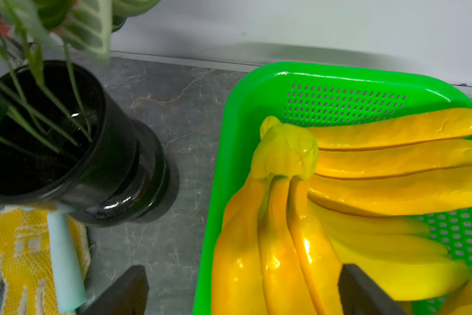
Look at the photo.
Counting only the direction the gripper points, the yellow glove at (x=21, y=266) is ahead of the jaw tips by 12.2 cm.
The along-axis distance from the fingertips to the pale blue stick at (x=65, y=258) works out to 11.7 cm.
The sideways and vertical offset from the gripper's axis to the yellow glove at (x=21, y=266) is 25.4 cm left and 15.1 cm down.
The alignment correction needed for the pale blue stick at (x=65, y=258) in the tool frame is 19.3 cm left and 13.3 cm down.
